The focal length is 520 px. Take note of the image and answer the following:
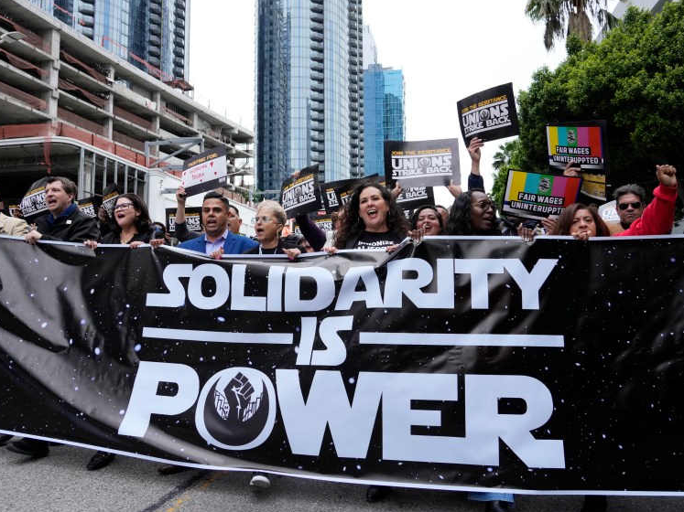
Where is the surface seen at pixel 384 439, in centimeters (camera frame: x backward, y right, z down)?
(-296, 24, 103)

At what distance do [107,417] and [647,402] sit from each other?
3234 millimetres

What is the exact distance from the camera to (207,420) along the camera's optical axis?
324 centimetres

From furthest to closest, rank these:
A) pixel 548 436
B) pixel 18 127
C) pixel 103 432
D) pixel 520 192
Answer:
pixel 18 127
pixel 520 192
pixel 103 432
pixel 548 436

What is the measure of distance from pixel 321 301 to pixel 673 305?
1983 mm

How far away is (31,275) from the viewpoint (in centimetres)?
387

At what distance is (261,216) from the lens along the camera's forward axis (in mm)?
4605

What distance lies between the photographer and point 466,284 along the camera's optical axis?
10.0 feet

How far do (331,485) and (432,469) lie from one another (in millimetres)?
681

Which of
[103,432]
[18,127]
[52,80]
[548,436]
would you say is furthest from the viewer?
[52,80]

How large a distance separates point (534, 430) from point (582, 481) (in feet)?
1.09

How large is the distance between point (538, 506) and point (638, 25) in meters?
17.2

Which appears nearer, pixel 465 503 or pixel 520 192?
pixel 465 503

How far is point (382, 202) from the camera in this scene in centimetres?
389

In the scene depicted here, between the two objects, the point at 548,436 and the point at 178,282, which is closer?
the point at 548,436

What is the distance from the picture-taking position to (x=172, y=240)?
7.37 meters

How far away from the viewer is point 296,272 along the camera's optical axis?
3.36 m

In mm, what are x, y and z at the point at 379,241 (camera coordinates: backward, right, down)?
(-3797, 273, -103)

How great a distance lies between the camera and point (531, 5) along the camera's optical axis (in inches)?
797

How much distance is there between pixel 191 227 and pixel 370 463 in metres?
7.71

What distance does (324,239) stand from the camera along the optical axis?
4407 millimetres

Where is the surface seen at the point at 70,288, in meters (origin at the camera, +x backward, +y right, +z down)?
(-3.77, -1.94, 0.23)
